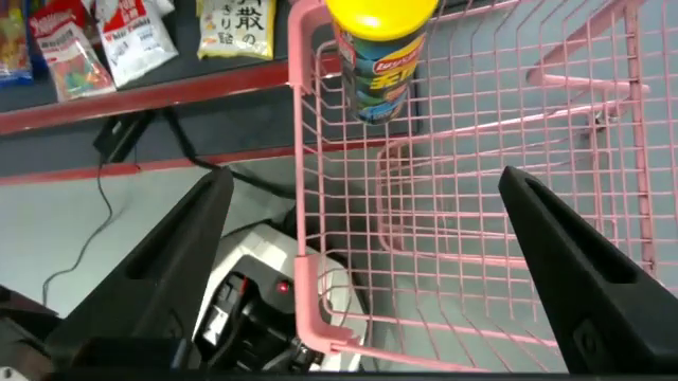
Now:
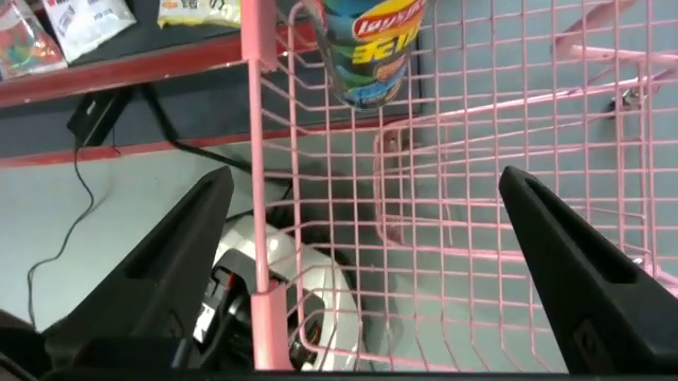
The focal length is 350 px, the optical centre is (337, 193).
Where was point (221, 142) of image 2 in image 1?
[235, 159]
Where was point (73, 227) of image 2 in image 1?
[90, 239]
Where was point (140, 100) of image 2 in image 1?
[161, 120]
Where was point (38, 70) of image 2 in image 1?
[90, 93]
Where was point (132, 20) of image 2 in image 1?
[176, 53]
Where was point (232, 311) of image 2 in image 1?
[245, 313]
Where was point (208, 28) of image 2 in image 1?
[240, 59]
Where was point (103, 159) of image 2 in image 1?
[123, 174]
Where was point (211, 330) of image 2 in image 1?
[224, 333]
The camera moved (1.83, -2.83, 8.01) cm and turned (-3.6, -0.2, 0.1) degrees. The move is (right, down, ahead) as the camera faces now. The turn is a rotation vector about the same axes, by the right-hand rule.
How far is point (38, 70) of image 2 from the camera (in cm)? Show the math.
Same point in image 1: (90, 93)
Lens distortion: small
With the camera's turn undone = (90, 93) rotated by (3.6, 0.2, -0.1) degrees = (87, 69)
Disparity in x = 87 - 38 = 49 px
Pixels from centre = 87 - 337 = -250 px
Depth = (focal length × move right - pixels from centre × move ahead) / disparity = (350 × 1.83 - (-250) × 8.01) / 49 = (640.5 - (-2002.5)) / 49 = 2643 / 49 = 53.9 cm
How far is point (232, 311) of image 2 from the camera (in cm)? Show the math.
Same point in image 1: (245, 313)
Lens distortion: small
With the camera's turn undone = (245, 313) rotated by (3.6, 0.2, -0.1) degrees = (248, 289)
Disparity in y = 289 - 311 = -22 px
Pixels from centre = 289 - 193 = 96 px
Depth = (focal length × move down - pixels from centre × move ahead) / disparity = (350 × (-2.83) - 96 × 8.01) / (-22) = (-990.5 - 768.96) / (-22) = -1759.46 / (-22) = 80.0 cm
